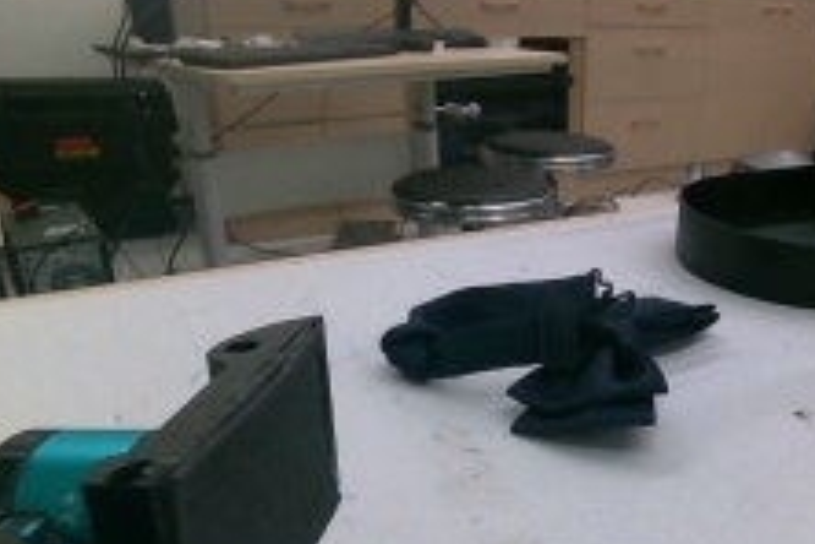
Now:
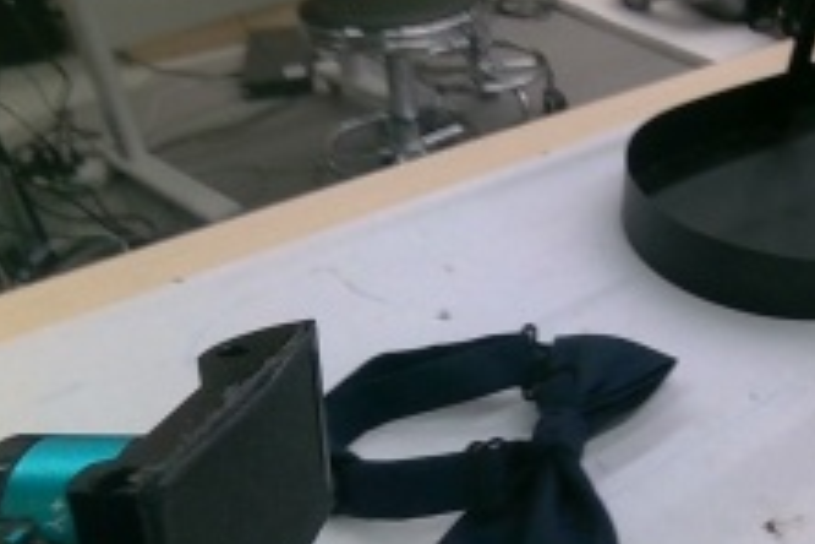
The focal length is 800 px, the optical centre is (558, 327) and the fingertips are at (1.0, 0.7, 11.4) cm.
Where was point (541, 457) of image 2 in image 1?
[600, 341]
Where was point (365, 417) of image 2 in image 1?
[452, 323]
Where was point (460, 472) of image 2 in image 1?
[535, 332]
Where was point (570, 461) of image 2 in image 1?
[625, 341]
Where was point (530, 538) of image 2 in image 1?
[587, 383]
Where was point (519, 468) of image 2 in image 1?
[582, 344]
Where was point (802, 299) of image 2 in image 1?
out of view
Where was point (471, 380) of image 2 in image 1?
[543, 306]
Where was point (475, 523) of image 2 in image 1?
[541, 381]
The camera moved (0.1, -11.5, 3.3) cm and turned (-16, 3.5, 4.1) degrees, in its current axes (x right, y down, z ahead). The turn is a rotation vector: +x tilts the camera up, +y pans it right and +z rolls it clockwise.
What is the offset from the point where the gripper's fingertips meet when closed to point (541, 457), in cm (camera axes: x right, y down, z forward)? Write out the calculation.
Same point in image 1: (600, 341)
Lens distortion: small
Without the rotation = (600, 341) rotated by (16, -3.5, -4.1) degrees = (544, 112)
Disparity in y = 112 - 457 = -345 px
Pixels from centre = 112 - 327 = -215 px
Depth = (focal length * move down - pixels from centre * move ahead) / disparity = (800 * (-11.5) - (-215) * 3.3) / (-345) = (-9200 - (-709.5)) / (-345) = -8490.5 / (-345) = 24.6 cm
Right of the camera = (x - centre x) * depth / focal length = (541 - 558) * 24.6 / 800 = -0.5 cm
Down from the camera = (y - centre y) * depth / focal length = (457 - 327) * 24.6 / 800 = 4.0 cm
Offset = (right, down, depth) - fingertips = (-0.5, 4.0, 24.6) - (1.0, 0.7, 11.4) = (-1.5, 3.3, 13.2) cm
Between the fingers? no
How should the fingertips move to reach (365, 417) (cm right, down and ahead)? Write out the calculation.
Same point in image 1: (452, 323)
Lens distortion: small
Without the rotation = (452, 323) rotated by (16, -3.5, -4.1) degrees = (388, 102)
Disparity in y = 102 - 417 = -315 px
Pixels from centre = 102 - 327 = -225 px
Depth = (focal length * move down - pixels from centre * move ahead) / disparity = (800 * (-11.5) - (-225) * 3.3) / (-315) = (-9200 - (-742.5)) / (-315) = -8457.5 / (-315) = 26.8 cm
Right of the camera = (x - centre x) * depth / focal length = (365 - 558) * 26.8 / 800 = -6.5 cm
Down from the camera = (y - centre y) * depth / focal length = (417 - 327) * 26.8 / 800 = 3.0 cm
Offset = (right, down, depth) - fingertips = (-6.5, 3.0, 26.8) - (1.0, 0.7, 11.4) = (-7.5, 2.3, 15.4) cm
Between the fingers? no
